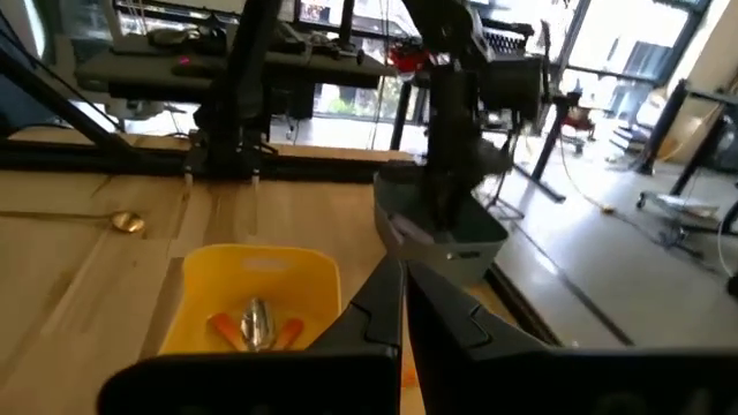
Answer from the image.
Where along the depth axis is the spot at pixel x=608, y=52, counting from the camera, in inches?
roughly 161.1 in
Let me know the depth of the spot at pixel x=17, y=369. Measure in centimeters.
roughly 30.6 cm
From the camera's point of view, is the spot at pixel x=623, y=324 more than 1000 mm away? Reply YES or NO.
YES
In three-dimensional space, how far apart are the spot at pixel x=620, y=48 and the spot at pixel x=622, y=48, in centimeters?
roughly 1.5 cm
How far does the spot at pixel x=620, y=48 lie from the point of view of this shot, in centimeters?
roughly 409.7 cm
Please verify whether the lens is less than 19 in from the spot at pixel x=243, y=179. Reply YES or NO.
NO
